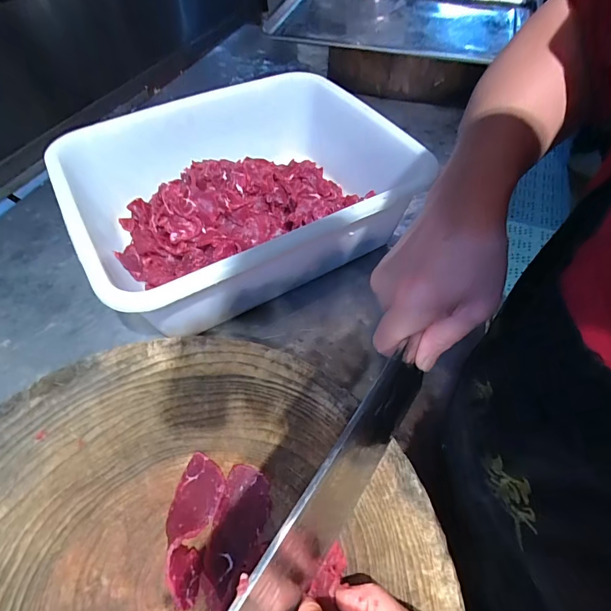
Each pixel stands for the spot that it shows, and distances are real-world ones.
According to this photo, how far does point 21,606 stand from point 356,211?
0.433 m

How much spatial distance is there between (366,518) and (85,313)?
43.8 centimetres

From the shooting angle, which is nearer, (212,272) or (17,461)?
(17,461)

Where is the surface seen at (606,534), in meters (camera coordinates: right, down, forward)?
(0.121, 0.093, 0.151)

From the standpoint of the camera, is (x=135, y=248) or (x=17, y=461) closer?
(x=17, y=461)

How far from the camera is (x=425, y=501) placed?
27.6 centimetres

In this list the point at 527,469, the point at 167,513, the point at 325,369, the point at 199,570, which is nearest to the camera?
the point at 527,469

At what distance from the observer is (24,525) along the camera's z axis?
0.876 ft

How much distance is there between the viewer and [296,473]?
0.953 ft

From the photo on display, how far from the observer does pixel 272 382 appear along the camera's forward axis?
34.0 centimetres

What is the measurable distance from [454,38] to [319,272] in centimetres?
64.2

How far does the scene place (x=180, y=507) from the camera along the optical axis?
0.879 ft

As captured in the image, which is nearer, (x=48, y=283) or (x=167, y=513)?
(x=167, y=513)

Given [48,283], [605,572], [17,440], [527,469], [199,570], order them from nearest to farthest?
[605,572] → [527,469] → [199,570] → [17,440] → [48,283]

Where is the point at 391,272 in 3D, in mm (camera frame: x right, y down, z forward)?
(51, -20, 222)

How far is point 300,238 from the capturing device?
1.374 ft

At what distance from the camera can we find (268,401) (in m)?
0.328

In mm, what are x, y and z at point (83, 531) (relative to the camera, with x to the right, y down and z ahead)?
(-157, 160, 265)

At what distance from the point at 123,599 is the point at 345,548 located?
14.8 centimetres

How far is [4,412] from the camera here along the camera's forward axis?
31.8 centimetres

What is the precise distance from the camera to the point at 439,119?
0.782 metres

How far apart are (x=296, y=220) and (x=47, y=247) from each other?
403 mm

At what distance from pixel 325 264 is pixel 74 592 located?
1.318ft
